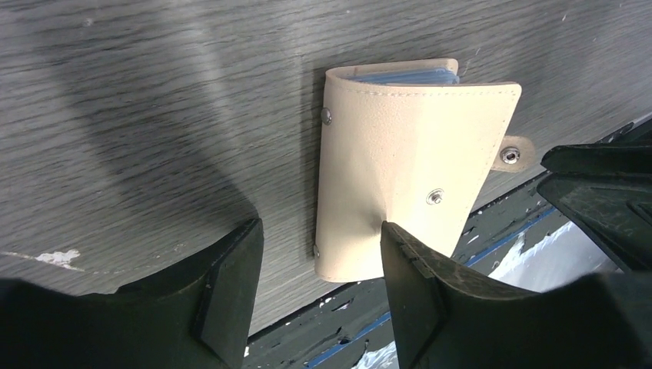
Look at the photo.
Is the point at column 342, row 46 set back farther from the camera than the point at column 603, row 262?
No
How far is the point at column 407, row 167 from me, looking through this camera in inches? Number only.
5
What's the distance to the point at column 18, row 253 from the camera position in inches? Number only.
4
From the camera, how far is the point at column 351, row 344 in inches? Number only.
10
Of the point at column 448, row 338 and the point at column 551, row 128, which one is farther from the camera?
point at column 551, row 128
